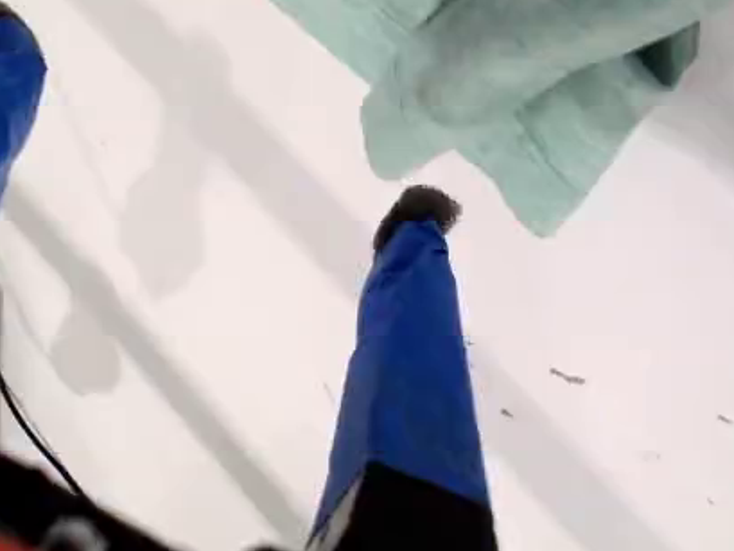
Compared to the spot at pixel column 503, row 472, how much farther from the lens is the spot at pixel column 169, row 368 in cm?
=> 9.1 centimeters.
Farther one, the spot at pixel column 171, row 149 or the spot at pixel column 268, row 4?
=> The spot at pixel column 171, row 149.
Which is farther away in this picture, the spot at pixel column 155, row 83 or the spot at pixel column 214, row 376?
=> The spot at pixel column 214, row 376.
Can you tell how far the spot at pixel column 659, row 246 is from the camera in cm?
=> 23.9 centimeters.
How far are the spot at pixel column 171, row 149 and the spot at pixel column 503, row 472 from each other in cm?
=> 17.0 centimeters.
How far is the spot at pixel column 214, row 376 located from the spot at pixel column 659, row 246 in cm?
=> 21.5 centimeters.
